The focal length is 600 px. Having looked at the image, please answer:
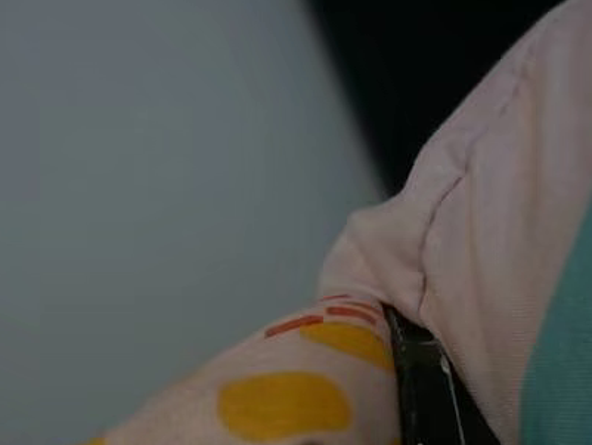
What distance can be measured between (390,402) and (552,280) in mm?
23

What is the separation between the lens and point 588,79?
0.07 meters

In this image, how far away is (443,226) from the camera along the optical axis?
0.10 meters

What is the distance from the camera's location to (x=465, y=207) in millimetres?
97

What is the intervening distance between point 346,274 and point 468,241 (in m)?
0.04

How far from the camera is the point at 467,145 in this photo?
0.12 m

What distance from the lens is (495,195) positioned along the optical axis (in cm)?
8.6

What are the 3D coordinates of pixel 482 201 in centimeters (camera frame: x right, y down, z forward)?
(2.8, -0.3, 8.9)

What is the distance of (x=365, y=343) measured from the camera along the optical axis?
79mm

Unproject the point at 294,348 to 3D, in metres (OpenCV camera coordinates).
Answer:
(0.000, 0.015, 0.072)

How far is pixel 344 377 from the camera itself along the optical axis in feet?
0.22

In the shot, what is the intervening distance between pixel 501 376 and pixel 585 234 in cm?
1.9

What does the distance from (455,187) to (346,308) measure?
0.102ft

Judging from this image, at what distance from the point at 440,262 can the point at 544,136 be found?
2.7 centimetres

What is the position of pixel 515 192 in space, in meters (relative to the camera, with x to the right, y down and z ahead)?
(0.030, -0.004, 0.081)

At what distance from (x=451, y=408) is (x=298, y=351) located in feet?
0.07

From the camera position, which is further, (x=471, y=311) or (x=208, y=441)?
(x=471, y=311)

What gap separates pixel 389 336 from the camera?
3.53 inches

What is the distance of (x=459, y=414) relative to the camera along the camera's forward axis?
70 millimetres
